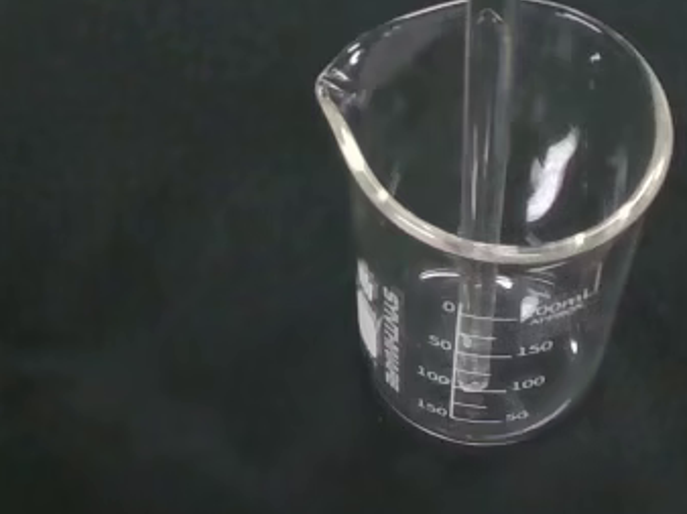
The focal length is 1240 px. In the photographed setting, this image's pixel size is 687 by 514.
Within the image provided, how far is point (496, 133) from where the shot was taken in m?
0.295

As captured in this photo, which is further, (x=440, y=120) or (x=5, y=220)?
(x=5, y=220)

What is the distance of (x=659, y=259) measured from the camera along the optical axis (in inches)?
13.70

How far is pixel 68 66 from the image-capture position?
393mm

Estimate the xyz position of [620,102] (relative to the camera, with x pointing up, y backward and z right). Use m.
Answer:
(0.033, -0.266, 0.060)

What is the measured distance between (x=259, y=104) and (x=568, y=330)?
14.8cm

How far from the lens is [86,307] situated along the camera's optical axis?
34.5 centimetres

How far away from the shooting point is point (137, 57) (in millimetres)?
394

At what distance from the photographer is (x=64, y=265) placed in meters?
0.353

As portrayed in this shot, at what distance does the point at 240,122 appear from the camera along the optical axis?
0.379 meters

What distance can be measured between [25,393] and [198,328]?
0.157 ft

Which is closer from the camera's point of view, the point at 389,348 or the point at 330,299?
the point at 389,348

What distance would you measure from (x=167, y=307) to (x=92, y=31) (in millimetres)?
109

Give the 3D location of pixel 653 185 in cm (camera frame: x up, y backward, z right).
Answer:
(1.4, -24.5, 6.1)

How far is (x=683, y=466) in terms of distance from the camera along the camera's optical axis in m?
0.315

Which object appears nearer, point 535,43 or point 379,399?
point 535,43

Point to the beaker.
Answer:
(496, 238)

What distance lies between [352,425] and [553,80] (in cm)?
10.5
